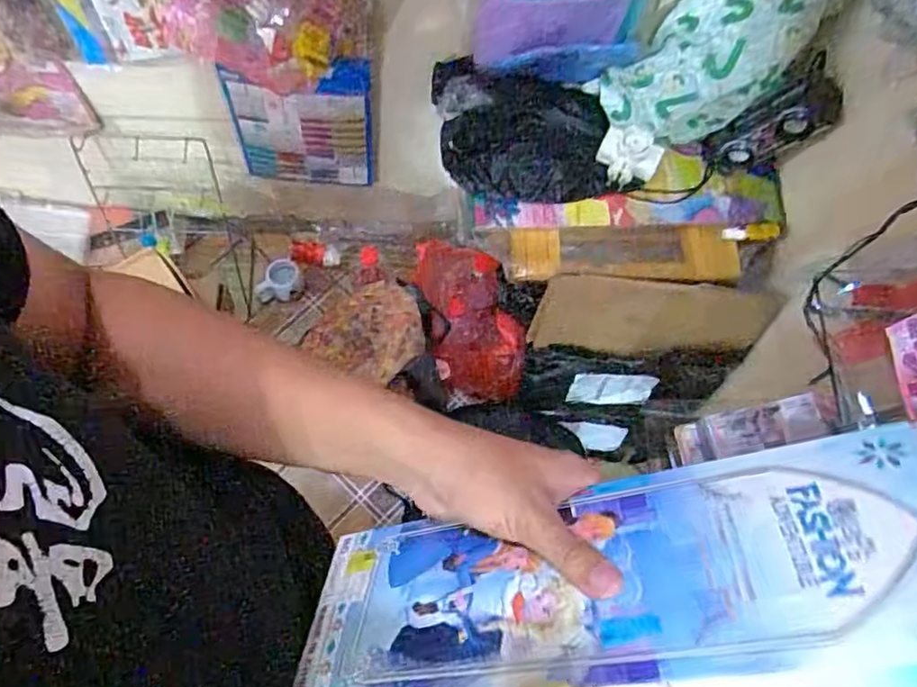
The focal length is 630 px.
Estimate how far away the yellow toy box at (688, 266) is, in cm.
96.7
